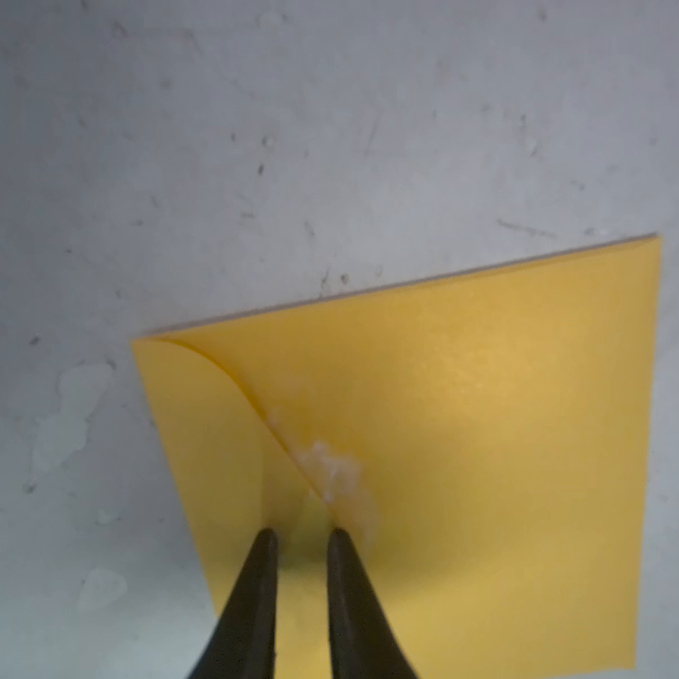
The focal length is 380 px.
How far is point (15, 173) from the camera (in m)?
0.076
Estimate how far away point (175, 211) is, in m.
0.077
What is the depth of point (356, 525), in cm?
9.4
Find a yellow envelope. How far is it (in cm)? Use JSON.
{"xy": [434, 413], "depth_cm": 8.7}
